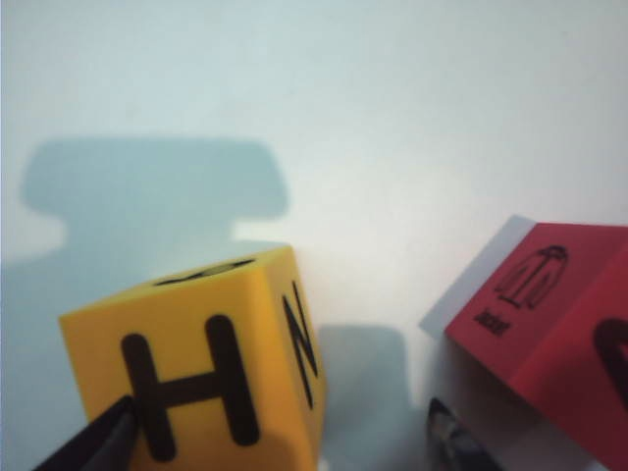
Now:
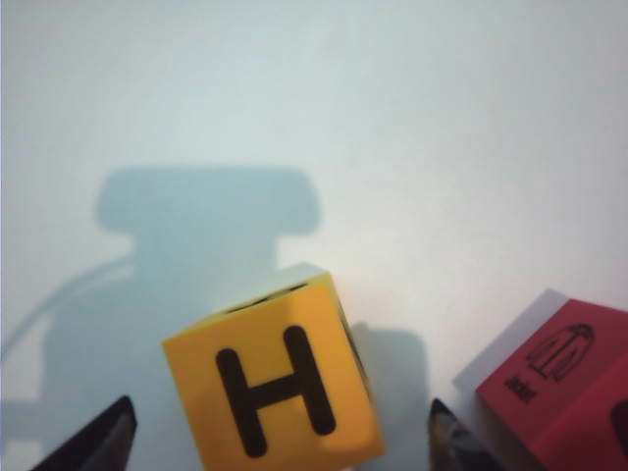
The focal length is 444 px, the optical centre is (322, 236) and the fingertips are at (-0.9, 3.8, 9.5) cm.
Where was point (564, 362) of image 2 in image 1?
[538, 288]
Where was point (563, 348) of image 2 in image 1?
[535, 274]
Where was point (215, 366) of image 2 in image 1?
[120, 353]
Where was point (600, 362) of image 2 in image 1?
[577, 282]
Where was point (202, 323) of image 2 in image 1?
[112, 299]
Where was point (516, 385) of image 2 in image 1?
[487, 319]
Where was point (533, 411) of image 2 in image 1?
[508, 344]
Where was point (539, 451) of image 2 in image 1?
[519, 387]
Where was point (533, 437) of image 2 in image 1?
[511, 372]
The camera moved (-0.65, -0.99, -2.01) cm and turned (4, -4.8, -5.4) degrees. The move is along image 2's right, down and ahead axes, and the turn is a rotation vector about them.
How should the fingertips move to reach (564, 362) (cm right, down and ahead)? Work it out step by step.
Match in image 1: (538, 288)
Lens distortion: small
Corrected for the turn = (538, 288) rotated by (-4, 4.8, 5.4) degrees = (581, 346)
Disparity in x = 581 - 564 = 17 px
Pixels from centre = 581 - 322 = 259 px
Depth = (focal length · move right - pixels from centre · move ahead) / disparity = (444 · (-0.65) - 259 · (-2.01)) / 17 = (-288.6 - (-520.59)) / 17 = 231.99 / 17 = 13.6 cm
Right of the camera = (x - centre x) · depth / focal length = (564 - 322) · 13.6 / 444 = 7.4 cm
Down from the camera = (y - centre y) · depth / focal length = (362 - 236) · 13.6 / 444 = 3.9 cm
Offset = (right, down, depth) - fingertips = (7.4, 3.9, 13.6) - (-0.9, 3.8, 9.5) = (8.3, 0.1, 4.1) cm
Between the fingers? no
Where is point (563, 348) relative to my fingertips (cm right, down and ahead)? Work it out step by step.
Match in image 1: (535, 274)
Lens distortion: small
Corrected for the turn = (535, 274) rotated by (-4, 4.8, 5.4) degrees = (579, 331)
Disparity in y = 331 - 348 = -17 px
Pixels from centre = 331 - 236 = 95 px
Depth = (focal length · move down - pixels from centre · move ahead) / disparity = (444 · (-0.99) - 95 · (-2.01)) / (-17) = (-439.56 - (-190.95)) / (-17) = -248.61 / (-17) = 14.6 cm
Right of the camera = (x - centre x) · depth / focal length = (563 - 322) · 14.6 / 444 = 7.9 cm
Down from the camera = (y - centre y) · depth / focal length = (348 - 236) · 14.6 / 444 = 3.7 cm
Offset = (right, down, depth) - fingertips = (7.9, 3.7, 14.6) - (-0.9, 3.8, 9.5) = (8.8, -0.1, 5.1) cm
Between the fingers? no
